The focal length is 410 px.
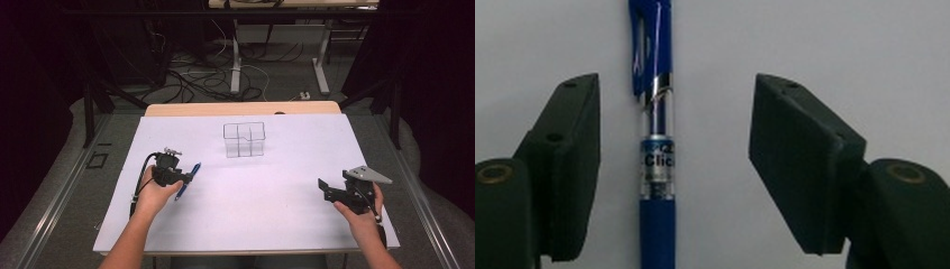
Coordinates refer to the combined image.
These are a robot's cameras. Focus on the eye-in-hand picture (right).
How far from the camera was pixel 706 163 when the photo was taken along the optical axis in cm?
14.4

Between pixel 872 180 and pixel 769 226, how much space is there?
74 millimetres

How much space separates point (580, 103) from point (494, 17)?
78 millimetres

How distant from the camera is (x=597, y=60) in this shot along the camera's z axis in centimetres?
14.1

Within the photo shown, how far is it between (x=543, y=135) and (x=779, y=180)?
54 mm

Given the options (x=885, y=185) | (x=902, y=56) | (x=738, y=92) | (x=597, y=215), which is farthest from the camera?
(x=902, y=56)

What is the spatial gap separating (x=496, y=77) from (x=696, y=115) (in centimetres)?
7.2

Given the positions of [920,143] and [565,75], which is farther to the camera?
[920,143]

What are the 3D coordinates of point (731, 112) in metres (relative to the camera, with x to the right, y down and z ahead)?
(0.006, -0.008, 0.150)

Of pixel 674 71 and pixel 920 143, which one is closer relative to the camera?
pixel 674 71

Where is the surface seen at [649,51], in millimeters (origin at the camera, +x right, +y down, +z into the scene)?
(-22, -29, 138)

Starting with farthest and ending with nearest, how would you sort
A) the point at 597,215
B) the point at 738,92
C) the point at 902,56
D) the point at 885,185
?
the point at 902,56 → the point at 738,92 → the point at 597,215 → the point at 885,185

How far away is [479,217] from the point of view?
57mm

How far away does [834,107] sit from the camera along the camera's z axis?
6.35 inches

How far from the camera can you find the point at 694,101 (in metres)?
0.148

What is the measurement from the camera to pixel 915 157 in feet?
0.544

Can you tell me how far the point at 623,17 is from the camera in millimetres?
146

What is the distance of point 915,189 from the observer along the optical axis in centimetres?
7.5

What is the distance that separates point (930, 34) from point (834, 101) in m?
0.055

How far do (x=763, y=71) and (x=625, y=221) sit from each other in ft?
0.245

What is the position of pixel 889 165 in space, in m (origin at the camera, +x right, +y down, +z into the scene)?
(0.032, 0.005, 0.080)

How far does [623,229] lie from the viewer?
0.436ft
